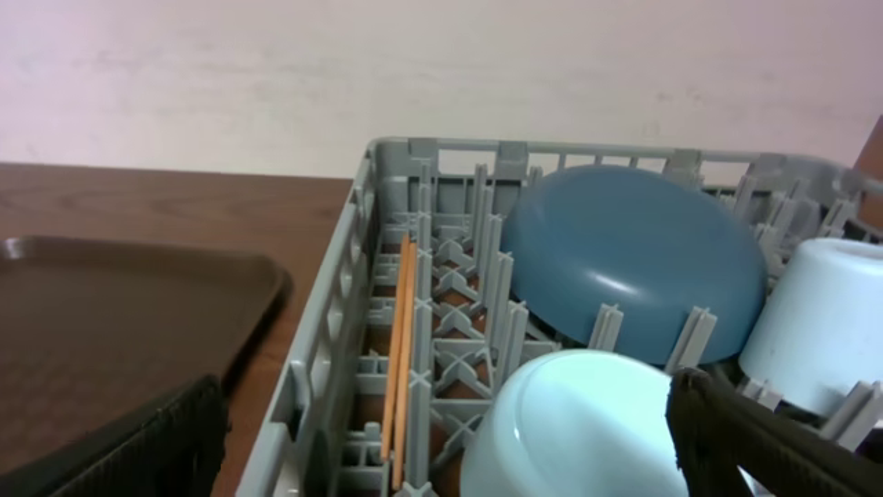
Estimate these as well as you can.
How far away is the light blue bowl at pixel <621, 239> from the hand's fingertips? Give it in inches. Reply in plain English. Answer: I estimate 9.4 inches.
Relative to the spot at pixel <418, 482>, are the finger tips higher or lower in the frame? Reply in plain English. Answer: The finger tips are higher in the frame.
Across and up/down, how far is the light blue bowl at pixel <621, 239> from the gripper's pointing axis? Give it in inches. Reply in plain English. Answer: Move 4.7 inches right and 1.9 inches down.
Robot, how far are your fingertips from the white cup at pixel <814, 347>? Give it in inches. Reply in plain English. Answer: approx 9.8 inches
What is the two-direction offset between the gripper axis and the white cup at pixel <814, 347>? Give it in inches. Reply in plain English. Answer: Shift 7.9 inches right and 3.0 inches down.
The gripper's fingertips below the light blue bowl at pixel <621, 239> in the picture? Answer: Yes.
